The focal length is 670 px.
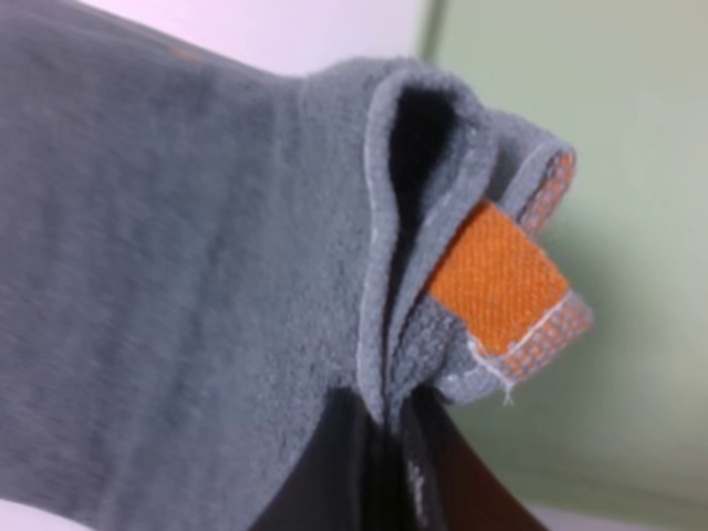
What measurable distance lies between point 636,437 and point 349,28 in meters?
0.20

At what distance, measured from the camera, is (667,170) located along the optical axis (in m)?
0.26

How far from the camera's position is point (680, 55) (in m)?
0.26

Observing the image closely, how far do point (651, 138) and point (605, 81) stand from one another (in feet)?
0.09

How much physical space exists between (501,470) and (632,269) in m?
0.10

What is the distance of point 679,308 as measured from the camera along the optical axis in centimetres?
26.9

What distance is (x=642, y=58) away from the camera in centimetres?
26.0

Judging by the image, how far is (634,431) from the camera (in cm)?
27.2

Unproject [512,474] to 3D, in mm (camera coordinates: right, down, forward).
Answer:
(63, 83, 270)

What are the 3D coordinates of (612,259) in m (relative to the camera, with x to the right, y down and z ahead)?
(0.101, -0.003, 0.265)

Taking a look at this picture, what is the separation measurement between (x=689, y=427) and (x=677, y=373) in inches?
0.91

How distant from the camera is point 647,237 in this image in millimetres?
266

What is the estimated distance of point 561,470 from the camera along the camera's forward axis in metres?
0.27

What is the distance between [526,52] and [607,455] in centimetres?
16.2

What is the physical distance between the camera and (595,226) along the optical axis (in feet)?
0.86

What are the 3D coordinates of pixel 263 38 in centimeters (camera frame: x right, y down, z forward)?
(-3.4, -8.4, 24.9)

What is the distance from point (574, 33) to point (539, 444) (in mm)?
159

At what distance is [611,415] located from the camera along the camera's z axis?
27.1 cm
